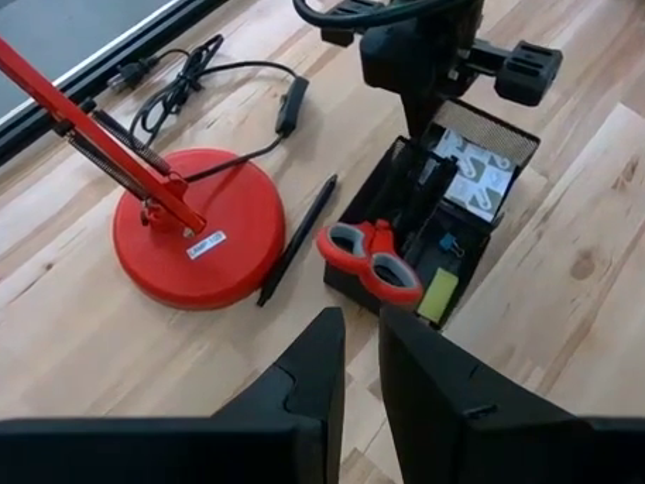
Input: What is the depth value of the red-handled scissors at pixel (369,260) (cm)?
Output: Approximately 31.8 centimeters.
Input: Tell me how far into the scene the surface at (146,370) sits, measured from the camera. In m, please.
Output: Approximately 0.372 meters.
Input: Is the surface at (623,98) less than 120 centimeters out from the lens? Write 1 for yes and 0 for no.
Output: 1
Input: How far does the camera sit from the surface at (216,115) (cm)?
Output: Approximately 46.6 centimeters.
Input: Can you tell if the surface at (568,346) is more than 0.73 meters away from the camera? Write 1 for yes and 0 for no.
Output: 0
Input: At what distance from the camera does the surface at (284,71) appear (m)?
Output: Approximately 0.488 meters.
